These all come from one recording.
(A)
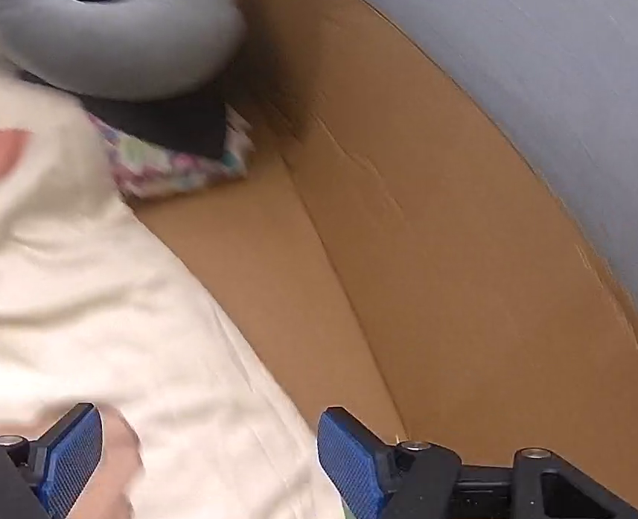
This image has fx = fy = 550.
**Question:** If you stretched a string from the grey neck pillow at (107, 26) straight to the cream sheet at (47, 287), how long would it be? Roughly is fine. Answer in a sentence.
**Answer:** I get 0.23 metres.

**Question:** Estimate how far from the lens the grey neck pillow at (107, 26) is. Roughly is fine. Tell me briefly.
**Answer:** Roughly 0.43 metres from the viewpoint.

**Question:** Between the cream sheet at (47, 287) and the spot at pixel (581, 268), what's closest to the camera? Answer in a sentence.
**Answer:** Pretty sure it's the spot at pixel (581, 268).

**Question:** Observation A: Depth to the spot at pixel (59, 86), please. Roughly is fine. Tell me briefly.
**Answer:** Roughly 0.45 metres.

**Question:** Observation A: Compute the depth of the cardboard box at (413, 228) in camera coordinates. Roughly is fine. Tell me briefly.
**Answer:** Roughly 0.40 metres.

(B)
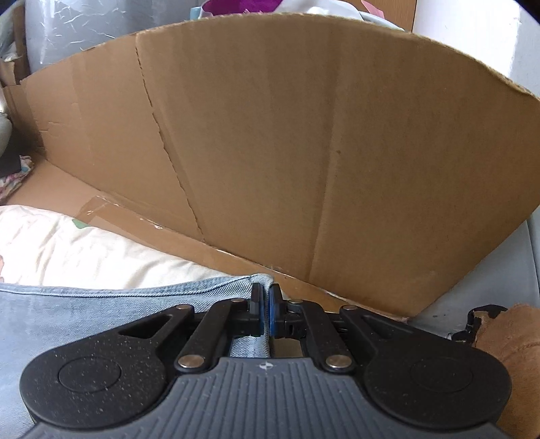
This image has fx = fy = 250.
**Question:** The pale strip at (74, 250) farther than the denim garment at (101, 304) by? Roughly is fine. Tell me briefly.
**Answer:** Around 0.07 metres deeper.

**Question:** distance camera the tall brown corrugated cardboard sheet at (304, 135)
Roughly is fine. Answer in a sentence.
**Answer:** The tall brown corrugated cardboard sheet at (304, 135) sits about 0.12 metres away.

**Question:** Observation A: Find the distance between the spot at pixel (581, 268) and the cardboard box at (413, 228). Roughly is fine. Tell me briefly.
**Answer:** About 0.16 metres apart.

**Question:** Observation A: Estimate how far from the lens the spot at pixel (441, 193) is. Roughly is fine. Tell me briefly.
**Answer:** About 0.36 metres.

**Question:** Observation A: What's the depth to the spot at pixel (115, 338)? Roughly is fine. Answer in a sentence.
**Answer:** It's roughly 0.38 metres from the lens.

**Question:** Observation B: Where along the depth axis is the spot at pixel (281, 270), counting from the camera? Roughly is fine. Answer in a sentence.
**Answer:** That's 0.25 metres.

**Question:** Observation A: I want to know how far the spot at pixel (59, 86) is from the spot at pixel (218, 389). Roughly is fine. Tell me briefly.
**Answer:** Best guess: 0.30 metres.

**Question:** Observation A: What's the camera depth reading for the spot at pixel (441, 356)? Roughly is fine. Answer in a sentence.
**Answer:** It's 0.38 metres away.

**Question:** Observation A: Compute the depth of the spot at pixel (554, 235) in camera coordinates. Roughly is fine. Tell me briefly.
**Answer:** 0.28 metres from the camera.

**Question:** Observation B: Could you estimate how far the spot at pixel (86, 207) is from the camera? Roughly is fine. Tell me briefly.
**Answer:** 0.32 metres or so.

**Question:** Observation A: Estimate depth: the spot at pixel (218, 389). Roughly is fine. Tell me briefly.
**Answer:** Close to 0.38 metres.

